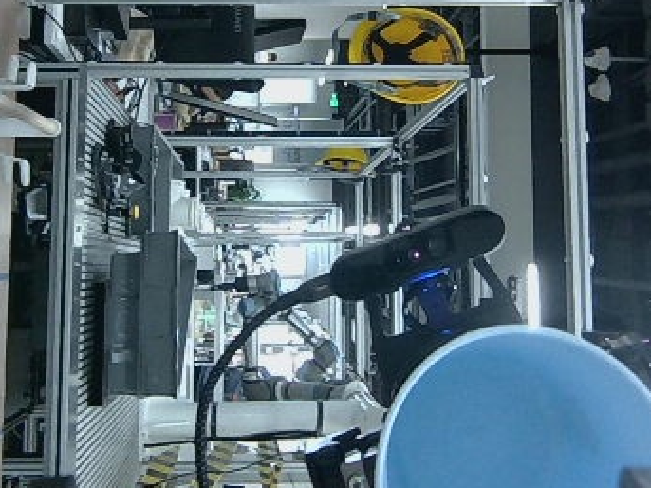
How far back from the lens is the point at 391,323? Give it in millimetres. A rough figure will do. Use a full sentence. The distance between the lens and the point at 391,323 is 419 mm.
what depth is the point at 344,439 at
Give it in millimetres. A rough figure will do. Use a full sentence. Along the camera's viewing axis, the point at 344,439 is 336 mm out.
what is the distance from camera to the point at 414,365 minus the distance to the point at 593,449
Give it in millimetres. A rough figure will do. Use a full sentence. How much farther the point at 414,365 is than the point at 593,449 from the camera: 112 mm.
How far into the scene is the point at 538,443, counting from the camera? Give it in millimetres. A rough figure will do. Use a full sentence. The distance from the camera to the point at 538,443 is 286 mm.
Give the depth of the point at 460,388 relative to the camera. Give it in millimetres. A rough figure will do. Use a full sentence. The distance from the camera to the point at 460,388 is 286 mm.
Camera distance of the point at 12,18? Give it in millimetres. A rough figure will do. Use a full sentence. The camera is separated from the point at 12,18 by 1322 mm.
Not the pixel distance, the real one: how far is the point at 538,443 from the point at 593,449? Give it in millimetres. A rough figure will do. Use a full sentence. The 3D distance between the point at 538,443 and the point at 593,449 comes to 18 mm.
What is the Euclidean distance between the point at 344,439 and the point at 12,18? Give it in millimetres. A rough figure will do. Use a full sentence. The straight-line distance between the point at 344,439 and the point at 12,18 is 1178 mm.
